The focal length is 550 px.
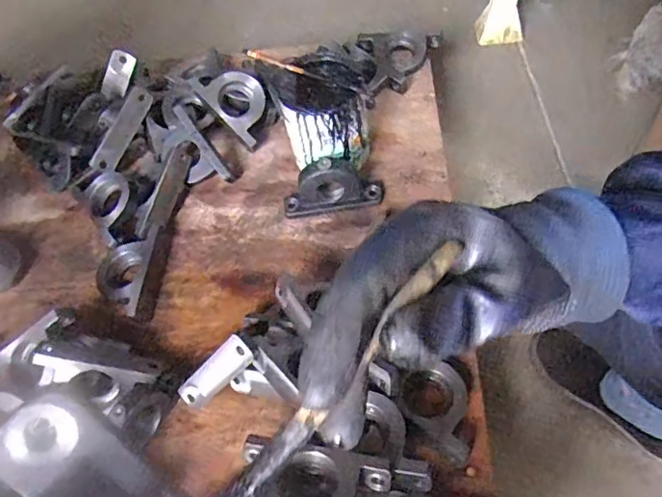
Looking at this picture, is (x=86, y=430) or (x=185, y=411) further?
(x=185, y=411)

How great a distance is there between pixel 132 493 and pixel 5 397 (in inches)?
22.34

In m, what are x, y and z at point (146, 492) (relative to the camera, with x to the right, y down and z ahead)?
(-0.076, 0.101, 0.227)

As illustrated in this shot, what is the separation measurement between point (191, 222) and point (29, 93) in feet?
1.38

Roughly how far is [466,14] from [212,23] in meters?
0.71

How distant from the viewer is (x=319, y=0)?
4.590 ft

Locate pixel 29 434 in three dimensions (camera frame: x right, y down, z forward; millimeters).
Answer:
(-117, 73, 213)

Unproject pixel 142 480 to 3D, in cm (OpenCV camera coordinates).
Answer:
(-7.9, 9.7, 22.8)

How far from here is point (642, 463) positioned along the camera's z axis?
69.8cm

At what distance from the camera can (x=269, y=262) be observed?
813mm

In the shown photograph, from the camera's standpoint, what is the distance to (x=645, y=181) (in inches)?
11.93

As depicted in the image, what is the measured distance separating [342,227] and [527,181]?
0.35 meters

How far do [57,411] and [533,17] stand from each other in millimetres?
1129

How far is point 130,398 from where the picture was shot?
699mm

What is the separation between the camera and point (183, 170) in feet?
2.88

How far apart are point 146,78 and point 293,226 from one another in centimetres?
45.8

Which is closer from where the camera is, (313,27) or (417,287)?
(417,287)

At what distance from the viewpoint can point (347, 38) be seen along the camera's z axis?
1361 millimetres

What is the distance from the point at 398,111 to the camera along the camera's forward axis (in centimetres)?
94.4

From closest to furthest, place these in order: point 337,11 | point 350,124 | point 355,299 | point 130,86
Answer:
point 355,299
point 350,124
point 130,86
point 337,11

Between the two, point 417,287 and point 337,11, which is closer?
point 417,287

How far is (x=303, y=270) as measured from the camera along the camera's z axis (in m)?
0.80

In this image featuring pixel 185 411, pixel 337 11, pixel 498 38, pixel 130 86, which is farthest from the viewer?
pixel 337 11
